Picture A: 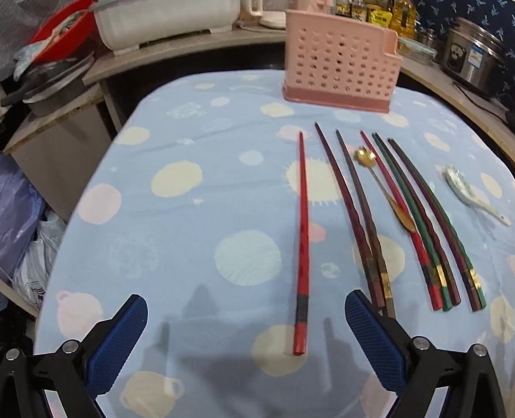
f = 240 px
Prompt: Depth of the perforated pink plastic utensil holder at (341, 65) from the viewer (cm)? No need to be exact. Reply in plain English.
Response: Judging by eye, the perforated pink plastic utensil holder at (341, 65) is 29 centimeters from the camera.

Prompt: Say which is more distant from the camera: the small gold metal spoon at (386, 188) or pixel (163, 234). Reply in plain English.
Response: Of the small gold metal spoon at (386, 188) and pixel (163, 234), the more remote from the camera is the small gold metal spoon at (386, 188).

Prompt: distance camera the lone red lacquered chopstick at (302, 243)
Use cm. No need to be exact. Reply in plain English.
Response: The lone red lacquered chopstick at (302, 243) appears at a camera distance of 18 centimeters.

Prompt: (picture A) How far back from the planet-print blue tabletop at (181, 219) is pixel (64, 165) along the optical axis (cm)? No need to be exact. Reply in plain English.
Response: With the planet-print blue tabletop at (181, 219) set to zero depth, pixel (64, 165) sits at 35 centimeters.

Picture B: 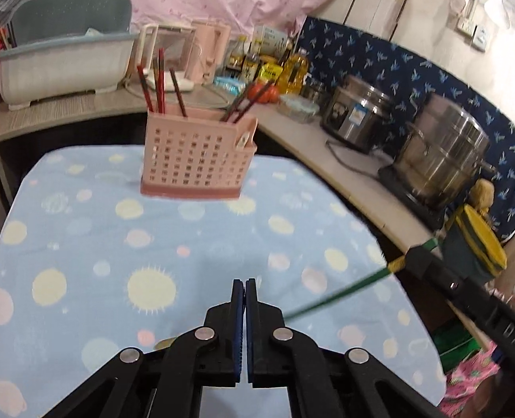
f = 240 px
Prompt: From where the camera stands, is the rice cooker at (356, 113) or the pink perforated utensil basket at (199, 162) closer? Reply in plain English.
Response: Between the pink perforated utensil basket at (199, 162) and the rice cooker at (356, 113), the nearer to the camera turns out to be the pink perforated utensil basket.

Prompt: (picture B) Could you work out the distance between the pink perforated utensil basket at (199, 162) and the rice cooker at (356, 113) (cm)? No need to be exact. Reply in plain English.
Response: Measured point to point, the pink perforated utensil basket at (199, 162) and the rice cooker at (356, 113) are 67 centimeters apart.

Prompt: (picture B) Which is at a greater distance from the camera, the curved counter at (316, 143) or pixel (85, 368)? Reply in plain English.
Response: Between pixel (85, 368) and the curved counter at (316, 143), the one that lies farther from the camera is the curved counter at (316, 143).

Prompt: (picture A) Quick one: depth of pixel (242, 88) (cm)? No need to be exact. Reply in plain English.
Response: Pixel (242, 88) is at a depth of 38 centimeters.

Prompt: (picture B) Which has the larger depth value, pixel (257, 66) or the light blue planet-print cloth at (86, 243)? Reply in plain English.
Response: Of pixel (257, 66) and the light blue planet-print cloth at (86, 243), the more remote from the camera is pixel (257, 66).

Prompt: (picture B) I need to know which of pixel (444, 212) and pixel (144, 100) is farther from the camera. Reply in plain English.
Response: Checking pixel (444, 212) against pixel (144, 100), the farther from the camera turns out to be pixel (444, 212).

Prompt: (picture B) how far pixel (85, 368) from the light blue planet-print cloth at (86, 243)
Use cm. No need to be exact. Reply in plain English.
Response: Between pixel (85, 368) and the light blue planet-print cloth at (86, 243), the distance is 17 centimeters.

